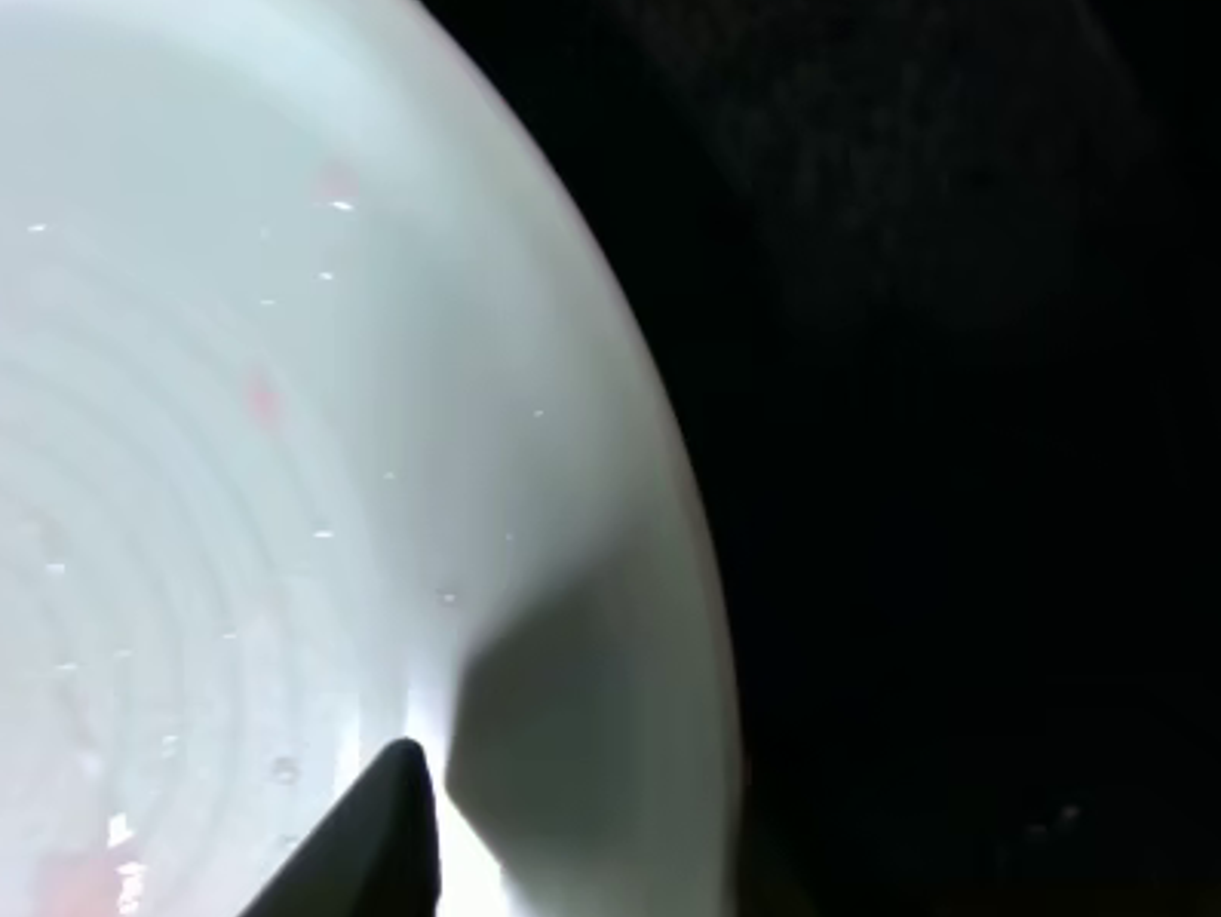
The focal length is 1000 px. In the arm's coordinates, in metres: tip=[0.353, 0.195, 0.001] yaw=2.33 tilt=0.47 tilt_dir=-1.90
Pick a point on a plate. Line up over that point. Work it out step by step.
Plate: at (136, 479)
Spot straight below the gripper: (560, 790)
Error right in the picture ≈ -0.048 m
Error up in the picture ≈ 0.031 m
Picture right, in the arm's axes = (cos(yaw), sin(yaw)) = (cos(2.33), sin(2.33)) = (-0.688, 0.725)
Picture up, in the arm's axes = (-sin(yaw), cos(yaw)) = (-0.725, -0.688)
Move = error right × picture right + error up × picture up = -0.048 × (-0.688, 0.725) + 0.031 × (-0.725, -0.688) = (0.011, -0.056) m
Target = tip + move = (0.353, 0.195) + (0.011, -0.056) = (0.364, 0.139) m
Distance to move = √(0.011² + (-0.056)²) = 0.057 m
Lined up already (within 0.02 m)? 0.057 ≥ 0.02, so no
